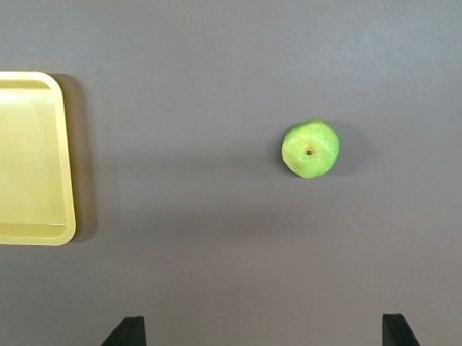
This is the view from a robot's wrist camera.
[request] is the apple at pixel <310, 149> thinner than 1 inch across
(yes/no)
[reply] no
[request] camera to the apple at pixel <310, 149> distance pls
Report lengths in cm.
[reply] It's roughly 52.1 centimetres from the lens.
